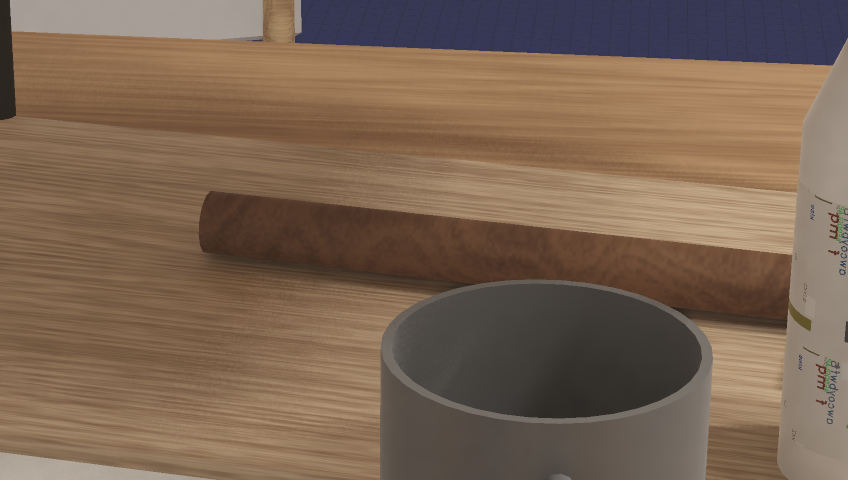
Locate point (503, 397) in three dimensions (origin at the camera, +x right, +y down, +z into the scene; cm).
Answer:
(2.4, 4.7, 74.4)

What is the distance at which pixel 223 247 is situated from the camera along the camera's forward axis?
974 mm

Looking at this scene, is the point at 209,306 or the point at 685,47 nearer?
the point at 209,306

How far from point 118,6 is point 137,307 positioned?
1202mm

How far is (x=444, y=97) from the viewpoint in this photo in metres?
1.181

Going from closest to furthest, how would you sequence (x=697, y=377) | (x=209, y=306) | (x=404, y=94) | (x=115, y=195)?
(x=697, y=377)
(x=209, y=306)
(x=115, y=195)
(x=404, y=94)

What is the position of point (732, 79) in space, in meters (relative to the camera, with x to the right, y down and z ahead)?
(0.149, -0.077, 1.209)

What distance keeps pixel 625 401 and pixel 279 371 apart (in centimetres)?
19.2

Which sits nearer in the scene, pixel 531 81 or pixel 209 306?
pixel 209 306

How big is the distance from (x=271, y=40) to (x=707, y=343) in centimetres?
148.9

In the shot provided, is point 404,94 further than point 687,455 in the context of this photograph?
Yes

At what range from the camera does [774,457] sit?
0.838 m

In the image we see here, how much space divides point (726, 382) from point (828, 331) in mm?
102

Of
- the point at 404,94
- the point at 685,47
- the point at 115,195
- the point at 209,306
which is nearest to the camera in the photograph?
the point at 209,306

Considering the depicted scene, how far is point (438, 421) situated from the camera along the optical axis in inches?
26.06

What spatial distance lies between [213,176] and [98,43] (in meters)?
0.209

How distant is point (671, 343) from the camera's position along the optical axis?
2.346ft

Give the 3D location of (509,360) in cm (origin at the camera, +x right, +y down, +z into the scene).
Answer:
(2.5, 3.6, 74.0)

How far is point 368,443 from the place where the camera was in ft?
2.768

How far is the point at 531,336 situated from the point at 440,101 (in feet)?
1.471

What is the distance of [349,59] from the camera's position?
48.39 inches

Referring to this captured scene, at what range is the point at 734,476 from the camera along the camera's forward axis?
0.826m

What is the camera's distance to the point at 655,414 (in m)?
0.659
